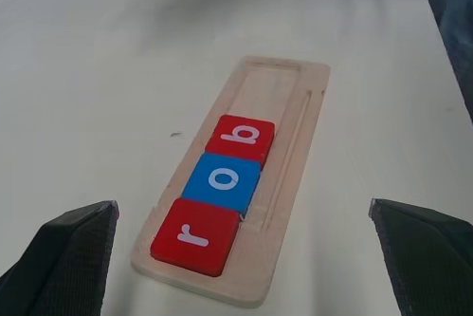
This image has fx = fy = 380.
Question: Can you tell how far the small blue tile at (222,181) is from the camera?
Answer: I'd estimate 173 millimetres.

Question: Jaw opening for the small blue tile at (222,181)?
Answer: About 29 millimetres across.

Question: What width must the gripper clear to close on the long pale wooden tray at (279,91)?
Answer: 60 millimetres

